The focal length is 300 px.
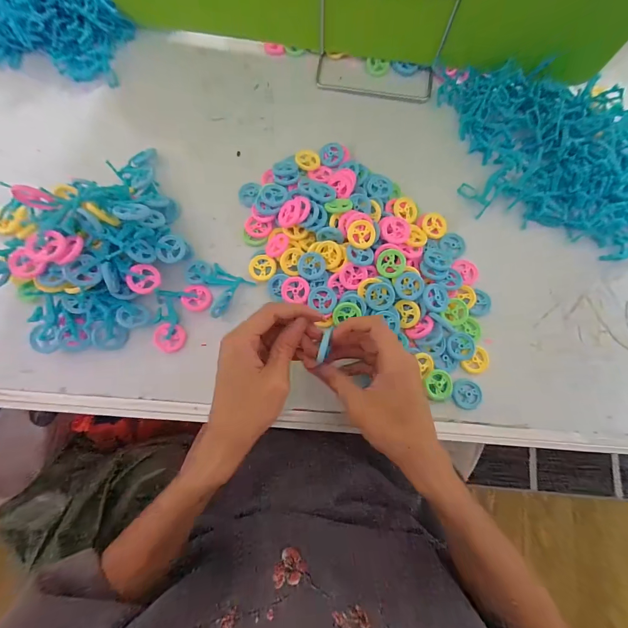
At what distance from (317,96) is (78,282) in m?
0.363

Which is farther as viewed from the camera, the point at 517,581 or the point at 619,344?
the point at 619,344

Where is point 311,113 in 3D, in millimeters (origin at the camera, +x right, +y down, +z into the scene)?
(-4, -270, 399)

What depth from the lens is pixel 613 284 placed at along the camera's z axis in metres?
0.334

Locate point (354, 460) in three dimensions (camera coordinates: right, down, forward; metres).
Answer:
(0.040, 0.143, 0.291)

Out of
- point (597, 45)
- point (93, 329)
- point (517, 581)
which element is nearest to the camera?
point (517, 581)

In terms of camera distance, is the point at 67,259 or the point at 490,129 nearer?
the point at 67,259

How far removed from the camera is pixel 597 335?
1.049ft

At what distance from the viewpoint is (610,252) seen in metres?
0.335

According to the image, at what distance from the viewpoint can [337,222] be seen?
31.8cm

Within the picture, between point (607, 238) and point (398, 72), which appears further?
point (398, 72)

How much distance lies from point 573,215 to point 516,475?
0.738m

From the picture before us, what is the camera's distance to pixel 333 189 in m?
0.329

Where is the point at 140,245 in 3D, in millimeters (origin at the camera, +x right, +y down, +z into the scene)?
(-170, -67, 291)

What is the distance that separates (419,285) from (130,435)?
1.943 ft

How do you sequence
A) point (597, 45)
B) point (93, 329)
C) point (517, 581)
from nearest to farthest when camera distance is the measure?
point (517, 581) < point (93, 329) < point (597, 45)

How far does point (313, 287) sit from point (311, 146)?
0.741 ft

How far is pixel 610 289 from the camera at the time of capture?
33.2 cm

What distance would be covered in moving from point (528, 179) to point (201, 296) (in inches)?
15.47

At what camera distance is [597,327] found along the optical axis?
0.322 metres

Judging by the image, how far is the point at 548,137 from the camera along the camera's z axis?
34.5cm

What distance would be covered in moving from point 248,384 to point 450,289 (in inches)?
9.08

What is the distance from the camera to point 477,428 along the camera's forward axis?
1.010ft
